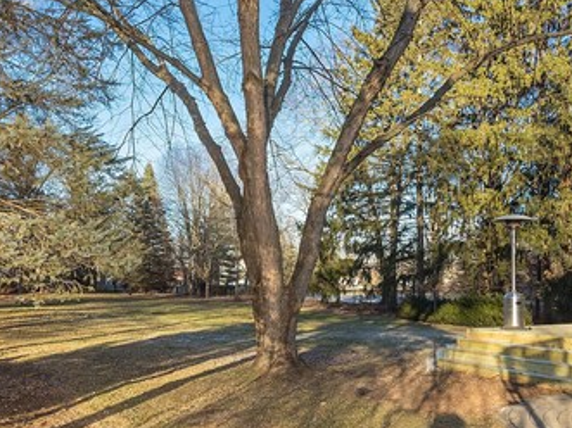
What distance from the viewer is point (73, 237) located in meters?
4.50

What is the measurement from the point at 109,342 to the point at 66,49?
8.86 m

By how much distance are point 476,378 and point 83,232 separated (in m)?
5.82

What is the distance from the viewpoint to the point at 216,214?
3454cm

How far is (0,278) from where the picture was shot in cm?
481

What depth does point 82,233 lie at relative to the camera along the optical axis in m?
4.53

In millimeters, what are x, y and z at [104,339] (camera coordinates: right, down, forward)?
(-4398, 3044, 13114)

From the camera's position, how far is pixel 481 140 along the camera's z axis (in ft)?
60.2

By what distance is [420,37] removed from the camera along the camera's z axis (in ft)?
56.2

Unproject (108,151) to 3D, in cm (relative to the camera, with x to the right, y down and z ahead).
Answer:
(-168, -59, 524)

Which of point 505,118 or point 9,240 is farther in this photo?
point 505,118

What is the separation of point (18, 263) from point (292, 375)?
4.21 m

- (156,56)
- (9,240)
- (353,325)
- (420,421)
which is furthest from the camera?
(353,325)

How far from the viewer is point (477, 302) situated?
16.9 meters

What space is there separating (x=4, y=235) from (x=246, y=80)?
4.46m

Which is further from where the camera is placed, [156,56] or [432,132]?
[432,132]

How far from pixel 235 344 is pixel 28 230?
7.81 m

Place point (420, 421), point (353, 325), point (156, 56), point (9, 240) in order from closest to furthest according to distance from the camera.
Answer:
1. point (9, 240)
2. point (420, 421)
3. point (156, 56)
4. point (353, 325)

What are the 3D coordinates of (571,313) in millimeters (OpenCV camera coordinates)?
(8895, 3138, 17398)

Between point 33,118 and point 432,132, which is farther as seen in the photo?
point 432,132

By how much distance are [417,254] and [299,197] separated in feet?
22.9

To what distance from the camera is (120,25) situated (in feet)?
23.5

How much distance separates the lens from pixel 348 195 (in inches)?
902
